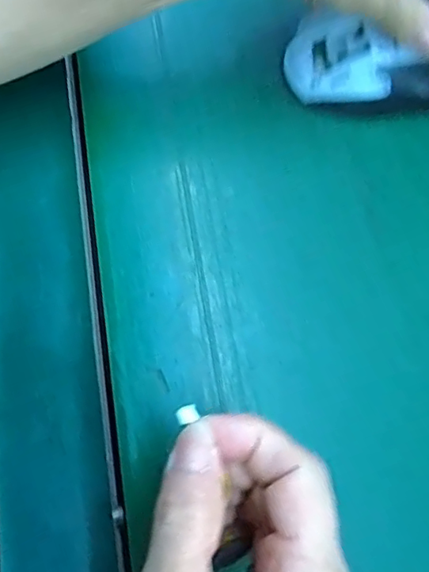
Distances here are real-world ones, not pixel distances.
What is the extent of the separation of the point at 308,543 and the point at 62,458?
0.402 feet

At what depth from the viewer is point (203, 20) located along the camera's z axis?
0.31 m

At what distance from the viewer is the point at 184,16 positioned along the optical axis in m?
0.30

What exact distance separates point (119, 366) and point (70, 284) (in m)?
0.05

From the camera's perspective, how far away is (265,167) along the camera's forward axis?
0.30m

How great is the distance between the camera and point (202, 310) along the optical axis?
0.28 metres

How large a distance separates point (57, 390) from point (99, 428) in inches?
1.01

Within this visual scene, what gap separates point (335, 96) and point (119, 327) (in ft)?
0.57

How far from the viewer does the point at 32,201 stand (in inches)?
10.76

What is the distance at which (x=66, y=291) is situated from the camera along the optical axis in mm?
266

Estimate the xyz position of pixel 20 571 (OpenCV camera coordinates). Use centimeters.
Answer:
(-8.3, 11.9, 23.5)

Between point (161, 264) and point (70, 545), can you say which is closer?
point (70, 545)

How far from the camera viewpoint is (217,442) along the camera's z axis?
0.628ft

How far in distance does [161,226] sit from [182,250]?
1.7 cm

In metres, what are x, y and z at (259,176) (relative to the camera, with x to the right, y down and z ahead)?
(0.024, -0.062, 0.301)

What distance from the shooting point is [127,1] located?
0.728ft

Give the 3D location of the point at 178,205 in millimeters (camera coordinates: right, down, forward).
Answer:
(-20, -44, 289)

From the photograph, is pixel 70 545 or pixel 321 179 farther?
pixel 321 179

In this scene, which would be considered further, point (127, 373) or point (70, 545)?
point (127, 373)

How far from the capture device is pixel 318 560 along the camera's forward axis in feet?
0.55

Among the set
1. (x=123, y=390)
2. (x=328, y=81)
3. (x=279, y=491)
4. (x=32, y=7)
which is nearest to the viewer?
(x=279, y=491)

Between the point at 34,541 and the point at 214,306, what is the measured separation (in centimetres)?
13.2

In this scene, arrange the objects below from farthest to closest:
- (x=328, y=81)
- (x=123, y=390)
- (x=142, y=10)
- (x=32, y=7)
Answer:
(x=328, y=81) → (x=123, y=390) → (x=142, y=10) → (x=32, y=7)
